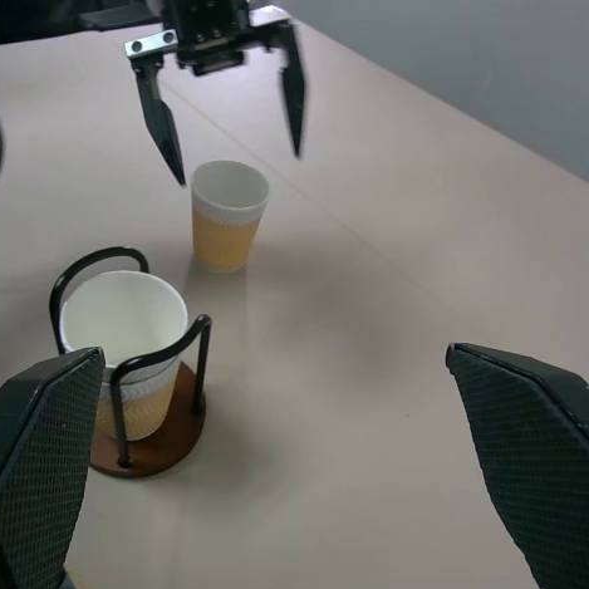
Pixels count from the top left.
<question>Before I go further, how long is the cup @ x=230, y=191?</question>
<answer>Around 0.098 m.</answer>
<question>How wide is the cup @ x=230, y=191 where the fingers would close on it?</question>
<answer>Around 0.059 m.</answer>
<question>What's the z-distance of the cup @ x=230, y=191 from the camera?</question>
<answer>Around 0.447 m.</answer>
